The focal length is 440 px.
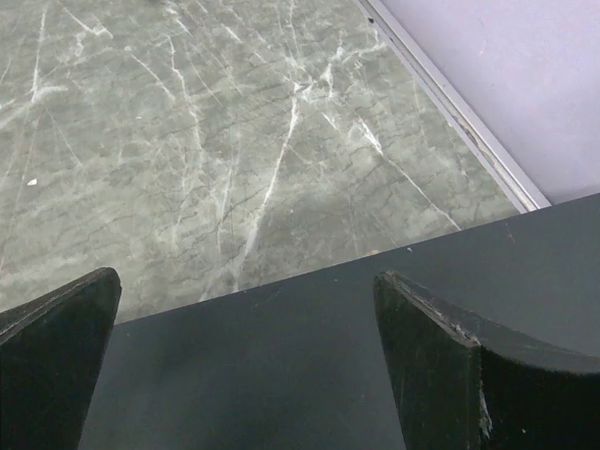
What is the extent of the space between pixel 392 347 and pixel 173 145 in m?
0.193

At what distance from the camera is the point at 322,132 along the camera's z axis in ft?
0.955

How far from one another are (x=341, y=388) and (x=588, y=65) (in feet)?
0.790

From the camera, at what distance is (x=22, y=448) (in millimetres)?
87

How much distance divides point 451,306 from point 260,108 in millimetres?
219

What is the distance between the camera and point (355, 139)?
0.954 feet

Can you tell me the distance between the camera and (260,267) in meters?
0.234

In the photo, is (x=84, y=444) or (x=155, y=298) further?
(x=155, y=298)

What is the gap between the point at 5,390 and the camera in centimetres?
8.1

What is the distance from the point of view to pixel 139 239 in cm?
23.3

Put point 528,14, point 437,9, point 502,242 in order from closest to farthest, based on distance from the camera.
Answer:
1. point 502,242
2. point 528,14
3. point 437,9

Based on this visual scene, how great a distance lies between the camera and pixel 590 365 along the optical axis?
0.071 metres

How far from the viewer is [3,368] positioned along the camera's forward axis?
80 millimetres

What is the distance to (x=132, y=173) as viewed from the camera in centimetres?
25.5

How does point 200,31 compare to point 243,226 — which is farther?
point 200,31

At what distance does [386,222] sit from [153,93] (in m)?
0.175

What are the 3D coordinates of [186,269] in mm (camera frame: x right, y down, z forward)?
(-60, 23, 227)

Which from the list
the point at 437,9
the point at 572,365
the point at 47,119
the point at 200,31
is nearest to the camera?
the point at 572,365

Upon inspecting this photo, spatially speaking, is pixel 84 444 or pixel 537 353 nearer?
pixel 537 353

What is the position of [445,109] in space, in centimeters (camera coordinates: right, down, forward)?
(10.1, -8.1, 31.9)

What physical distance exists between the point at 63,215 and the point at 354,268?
0.161 meters

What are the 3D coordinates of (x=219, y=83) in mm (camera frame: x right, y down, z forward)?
(-56, -99, 304)

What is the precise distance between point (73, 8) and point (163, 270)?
24.3 centimetres
